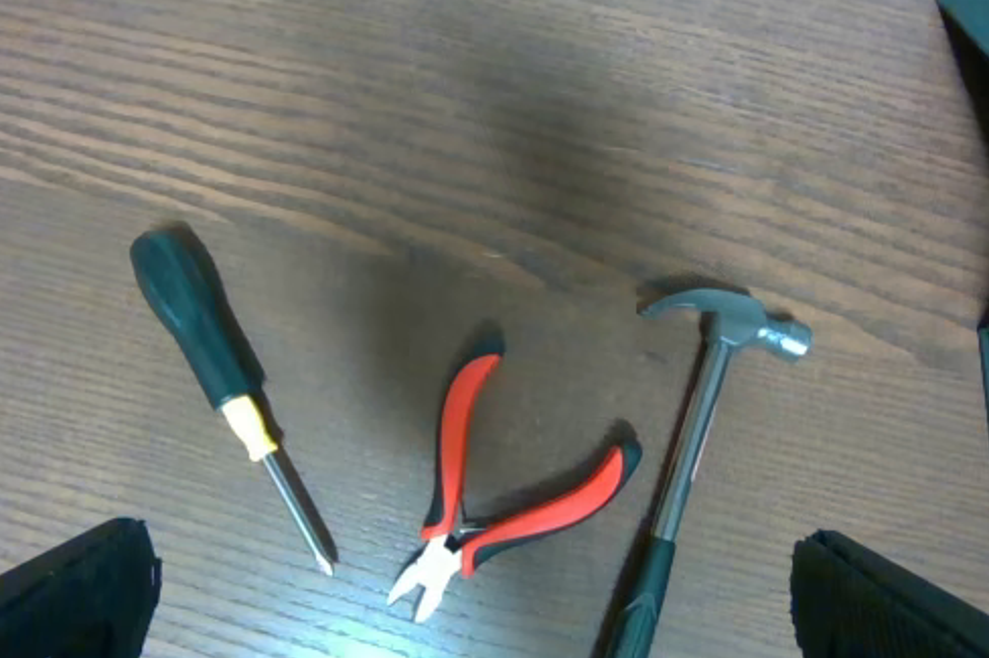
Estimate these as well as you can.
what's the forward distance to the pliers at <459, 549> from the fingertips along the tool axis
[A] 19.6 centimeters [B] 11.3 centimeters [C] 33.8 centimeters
B
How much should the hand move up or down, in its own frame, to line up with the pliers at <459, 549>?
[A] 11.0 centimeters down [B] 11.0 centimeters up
A
